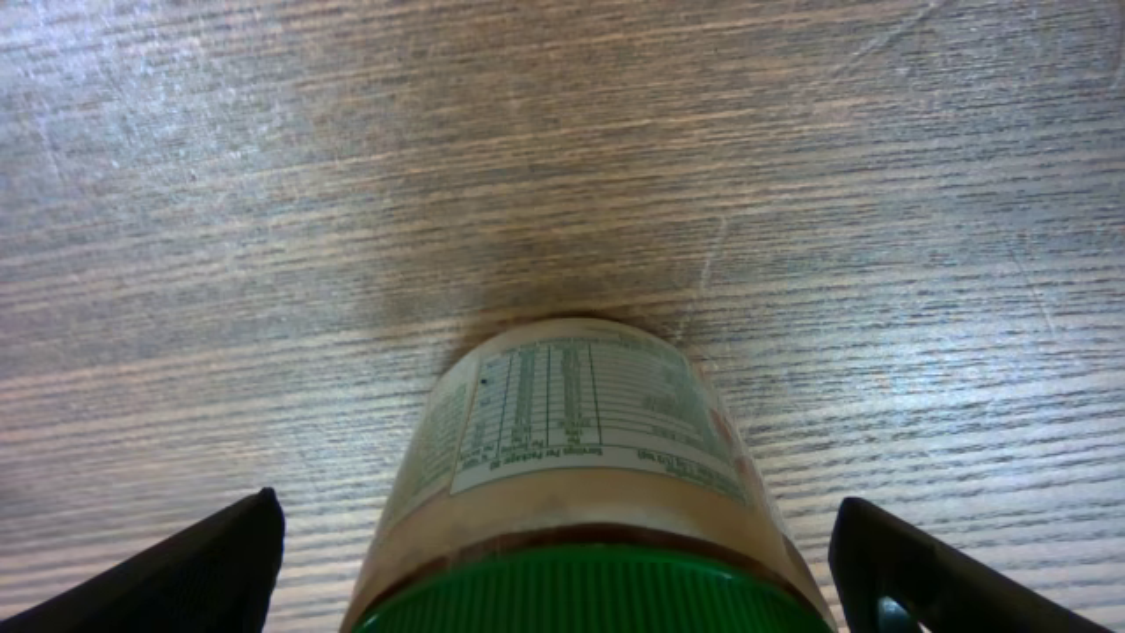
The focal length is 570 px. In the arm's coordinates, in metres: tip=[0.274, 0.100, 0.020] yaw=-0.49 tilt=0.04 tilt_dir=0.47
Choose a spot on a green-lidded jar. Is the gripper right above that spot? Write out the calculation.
Green-lidded jar: at (580, 519)
Spot straight below the gripper: (553, 415)
Error right in the picture ≈ 0.002 m
Error up in the picture ≈ 0.019 m (as if seen from straight overhead; perspective puts the point's pixel below the landing spot)
Picture right, in the arm's axes = (cos(yaw), sin(yaw)) = (cos(-0.49), sin(-0.49)) = (0.882, -0.471)
Picture up, in the arm's axes = (-sin(yaw), cos(yaw)) = (0.471, 0.882)
Move = error right × picture right + error up × picture up = 0.002 × (0.882, -0.471) + 0.019 × (0.471, 0.882) = (0.011, 0.016) m
Target = tip + move = (0.274, 0.100) + (0.011, 0.016) = (0.285, 0.116) m
Length of the move = √(0.011² + 0.016²) = 0.019 m
Lined up (within 0.02 m)? 0.019 < 0.02, so yes
